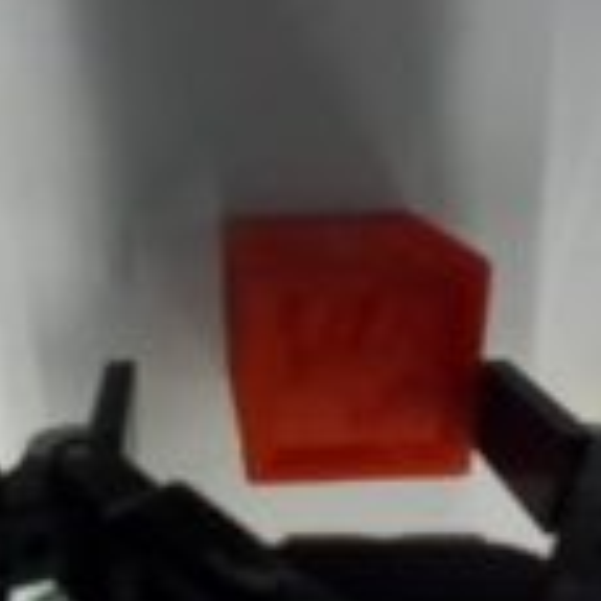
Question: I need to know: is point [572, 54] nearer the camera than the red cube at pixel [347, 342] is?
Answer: No.

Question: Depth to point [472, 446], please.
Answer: 16.4 cm.

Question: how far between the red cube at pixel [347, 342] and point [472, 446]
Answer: 4.2 cm.

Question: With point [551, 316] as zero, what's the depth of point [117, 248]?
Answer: -2.9 cm.

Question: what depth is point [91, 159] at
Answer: 17.4 cm.

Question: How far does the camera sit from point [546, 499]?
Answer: 13.3 cm.

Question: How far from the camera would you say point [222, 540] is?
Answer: 7.9 cm.

